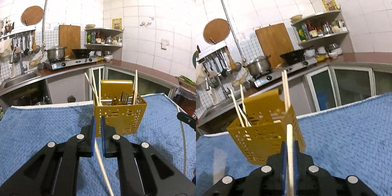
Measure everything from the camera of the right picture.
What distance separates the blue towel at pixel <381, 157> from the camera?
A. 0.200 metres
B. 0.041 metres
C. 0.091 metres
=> A.
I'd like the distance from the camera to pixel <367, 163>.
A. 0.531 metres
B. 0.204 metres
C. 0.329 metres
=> B.
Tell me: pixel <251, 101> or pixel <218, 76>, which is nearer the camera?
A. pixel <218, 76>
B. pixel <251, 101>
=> B.
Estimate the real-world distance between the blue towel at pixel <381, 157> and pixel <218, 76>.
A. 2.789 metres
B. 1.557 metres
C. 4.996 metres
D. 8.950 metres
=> B.
